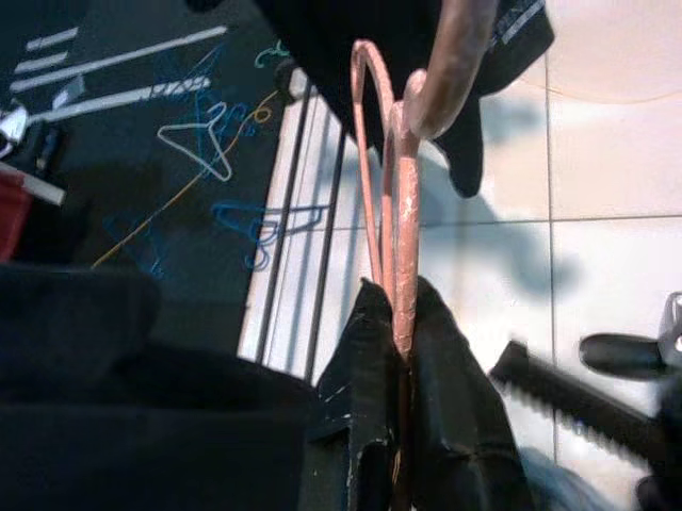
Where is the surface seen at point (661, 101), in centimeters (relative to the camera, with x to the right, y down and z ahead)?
(61.4, -29.8, 83.8)

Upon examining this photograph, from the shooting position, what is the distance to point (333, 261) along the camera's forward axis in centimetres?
93.9

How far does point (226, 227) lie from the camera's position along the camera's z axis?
105.6 centimetres

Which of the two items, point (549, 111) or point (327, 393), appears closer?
point (327, 393)

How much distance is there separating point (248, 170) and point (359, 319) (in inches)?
42.18

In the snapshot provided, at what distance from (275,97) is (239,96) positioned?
4.82 inches

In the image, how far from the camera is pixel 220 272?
1.02m

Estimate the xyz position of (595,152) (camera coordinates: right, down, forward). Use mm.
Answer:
(492, -201, 848)

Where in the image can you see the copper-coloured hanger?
[388, 181]

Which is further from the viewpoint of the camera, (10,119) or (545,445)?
(10,119)

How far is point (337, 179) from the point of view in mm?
978

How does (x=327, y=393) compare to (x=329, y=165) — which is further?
(x=329, y=165)

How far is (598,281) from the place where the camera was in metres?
0.76

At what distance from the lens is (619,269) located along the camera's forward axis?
75.2cm

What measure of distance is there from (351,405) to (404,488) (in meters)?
0.02

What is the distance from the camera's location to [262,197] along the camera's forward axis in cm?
105.1

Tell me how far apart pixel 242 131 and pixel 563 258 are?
2.745 ft

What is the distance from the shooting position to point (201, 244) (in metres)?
1.06
